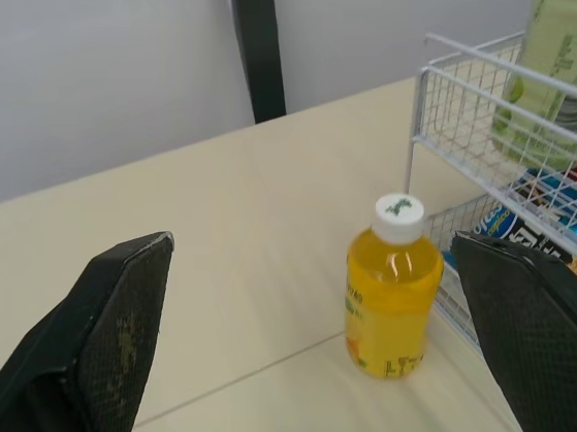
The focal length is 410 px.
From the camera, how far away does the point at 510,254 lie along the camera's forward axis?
0.081m

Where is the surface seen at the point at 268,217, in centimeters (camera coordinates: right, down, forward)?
(-2.3, 0.1, 48.4)

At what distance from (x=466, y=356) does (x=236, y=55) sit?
1.991 ft

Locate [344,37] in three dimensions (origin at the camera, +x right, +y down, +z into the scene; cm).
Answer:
(10.8, -34.4, 77.8)

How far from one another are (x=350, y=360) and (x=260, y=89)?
56.4cm

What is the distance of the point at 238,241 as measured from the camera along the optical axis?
456 millimetres

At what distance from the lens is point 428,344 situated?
33.9 centimetres

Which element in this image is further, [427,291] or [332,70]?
[332,70]

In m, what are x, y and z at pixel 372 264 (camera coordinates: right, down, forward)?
(0.051, 0.030, 0.253)

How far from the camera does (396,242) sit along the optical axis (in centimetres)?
23.9

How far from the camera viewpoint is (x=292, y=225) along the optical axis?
469 mm

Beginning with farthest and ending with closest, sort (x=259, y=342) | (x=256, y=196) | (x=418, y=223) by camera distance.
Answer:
(x=256, y=196)
(x=259, y=342)
(x=418, y=223)

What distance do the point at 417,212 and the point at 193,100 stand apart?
0.593 m

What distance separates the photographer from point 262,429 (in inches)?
11.89

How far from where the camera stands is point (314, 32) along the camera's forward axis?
0.749m

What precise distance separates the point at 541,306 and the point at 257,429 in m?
0.279

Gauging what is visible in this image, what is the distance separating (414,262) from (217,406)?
192 mm

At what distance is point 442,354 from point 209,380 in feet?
0.625

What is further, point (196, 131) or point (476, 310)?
point (196, 131)

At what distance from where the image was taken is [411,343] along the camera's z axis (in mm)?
289

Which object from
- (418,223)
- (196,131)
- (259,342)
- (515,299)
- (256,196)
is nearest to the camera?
(515,299)

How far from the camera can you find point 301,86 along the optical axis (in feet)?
2.644

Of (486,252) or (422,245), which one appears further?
(422,245)
